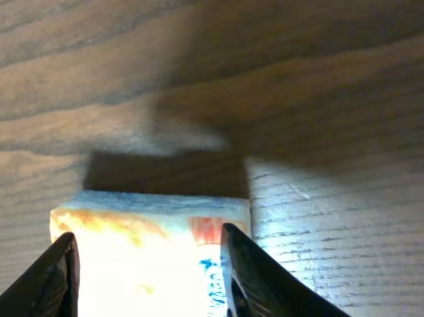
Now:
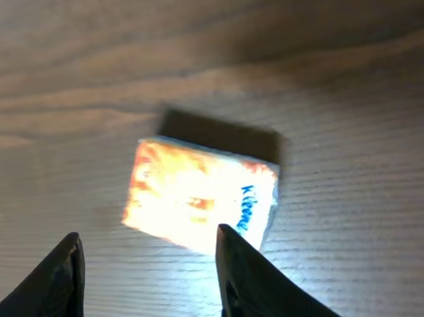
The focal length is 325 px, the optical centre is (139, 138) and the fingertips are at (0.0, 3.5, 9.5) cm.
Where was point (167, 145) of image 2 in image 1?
[83, 213]
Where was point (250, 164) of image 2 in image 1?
[203, 223]
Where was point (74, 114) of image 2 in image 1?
out of view
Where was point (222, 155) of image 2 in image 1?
[163, 213]
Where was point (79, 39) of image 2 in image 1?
out of view
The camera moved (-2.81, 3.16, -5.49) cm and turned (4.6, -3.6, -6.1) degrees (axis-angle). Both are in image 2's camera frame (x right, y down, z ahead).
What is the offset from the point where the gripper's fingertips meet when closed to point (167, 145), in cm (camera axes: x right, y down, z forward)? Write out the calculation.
Match in image 1: (83, 213)
Lens distortion: small
With the camera's turn undone = (83, 213) rotated by (-4.6, 3.6, 6.1) degrees = (94, 235)
Parallax in y = 235 − 145 = 90 px
Pixels from centre = 235 − 138 = 97 px
Depth = (focal length × move down − pixels from centre × move ahead) ÷ parallax = (325 × 3.16 − 97 × (-5.49)) ÷ 90 = (1027 − (-532.53)) ÷ 90 = 1559.53 ÷ 90 = 17.3 cm
Right of the camera = (x − centre x) × depth ÷ focal length = (167 − 139) × 17.3 ÷ 325 = 1.5 cm
Down from the camera = (y − centre y) × depth ÷ focal length = (145 − 138) × 17.3 ÷ 325 = 0.4 cm
Offset = (right, down, depth) − fingertips = (1.5, 0.4, 17.3) − (0.0, 3.5, 9.5) = (1.5, -3.1, 7.8) cm
If I closed now, would that point be between the fingertips? no
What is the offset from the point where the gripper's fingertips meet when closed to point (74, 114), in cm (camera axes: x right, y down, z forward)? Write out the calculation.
Match in image 1: out of view, so can't triangulate
Depth by eye ≈ 22.3 cm
Right of the camera = (x − centre x) × depth ÷ focal length = (74 − 139) × 22.3 ÷ 325 = -4.5 cm
Down from the camera = (y − centre y) × depth ÷ focal length = (114 − 138) × 22.3 ÷ 325 = -1.6 cm
Offset = (right, down, depth) − fingertips = (-4.5, -1.6, 22.3) − (0.0, 3.5, 9.5) = (-4.5, -5.1, 12.8) cm
If I closed now, would that point be between the fingertips? no
